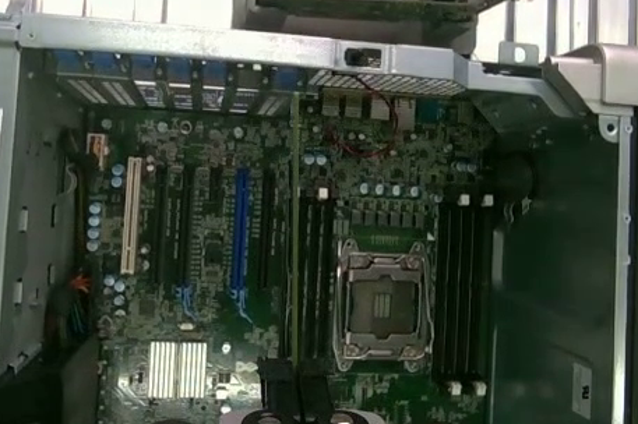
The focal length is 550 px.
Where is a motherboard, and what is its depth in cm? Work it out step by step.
Position in the image: (250, 239)
Edge pixels: (90, 266), (443, 261)
Span in the image = sqrt((443 - 90)^2 + (266 - 261)^2) = 353 px
True span ≈ 27.3 cm
Distance = focal length * true span / span in the image = 550 * 27.3 / 353 = 42.5 cm
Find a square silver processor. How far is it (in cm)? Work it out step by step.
Position in the image: (384, 320)
Edge pixels: (383, 254), (383, 360)
Span in the image = 360 - 254 = 106 px
True span ≈ 8.2 cm
Distance = focal length * true span / span in the image = 550 * 8.2 / 106 = 42.5 cm
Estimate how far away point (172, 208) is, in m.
0.42
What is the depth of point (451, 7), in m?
0.39
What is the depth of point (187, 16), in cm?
44.1
